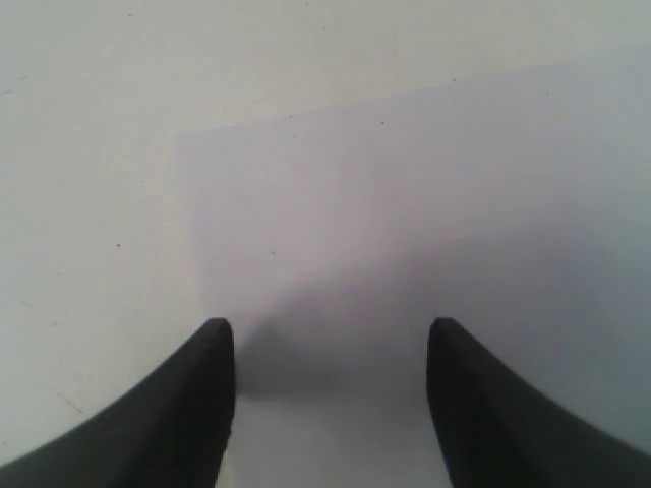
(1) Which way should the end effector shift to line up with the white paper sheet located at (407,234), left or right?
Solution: Right for the white paper sheet located at (407,234).
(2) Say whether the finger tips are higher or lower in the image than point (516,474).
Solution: In the image, the finger tips appear higher than point (516,474).
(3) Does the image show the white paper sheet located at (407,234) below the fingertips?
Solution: No.
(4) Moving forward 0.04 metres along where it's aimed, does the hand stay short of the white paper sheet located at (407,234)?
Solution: No
